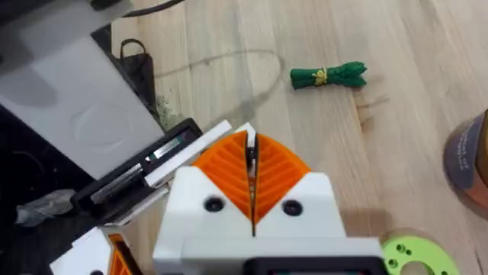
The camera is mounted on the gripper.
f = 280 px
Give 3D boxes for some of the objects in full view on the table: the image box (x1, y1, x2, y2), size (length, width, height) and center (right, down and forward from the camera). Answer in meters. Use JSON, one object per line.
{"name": "green vegetable bundle toy", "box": [291, 62, 367, 89], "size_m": [0.099, 0.028, 0.024], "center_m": [0.114, -0.083, 0.381]}

